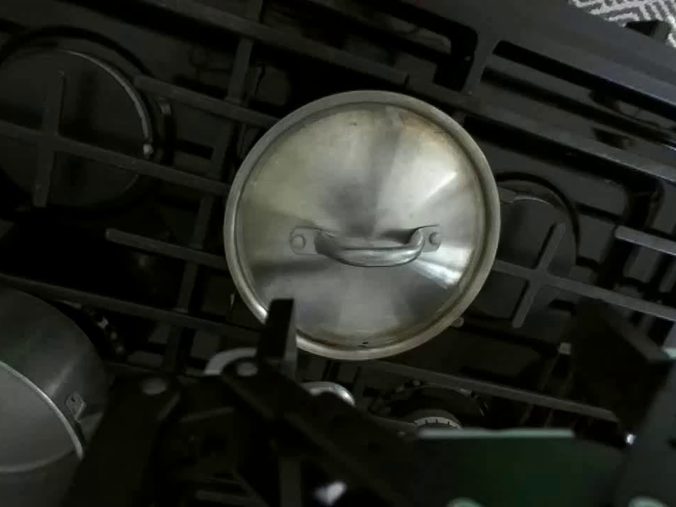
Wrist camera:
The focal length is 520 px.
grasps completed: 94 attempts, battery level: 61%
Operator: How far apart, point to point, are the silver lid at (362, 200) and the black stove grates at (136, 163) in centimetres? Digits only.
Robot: 14.9
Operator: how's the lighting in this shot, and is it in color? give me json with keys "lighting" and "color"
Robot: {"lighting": "dim", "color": true}
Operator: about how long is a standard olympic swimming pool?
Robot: 50 meters
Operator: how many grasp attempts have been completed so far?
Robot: 94 grasp attempts have been completed.
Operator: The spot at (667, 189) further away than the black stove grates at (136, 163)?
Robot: yes
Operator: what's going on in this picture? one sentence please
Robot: a round metal lid with a loop handle sits on a black gas stove, with part of a metal pot at the left and dark gripper parts along the bottom.
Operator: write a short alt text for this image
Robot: a shiny metal lid on a dark stovetop, seen from above.
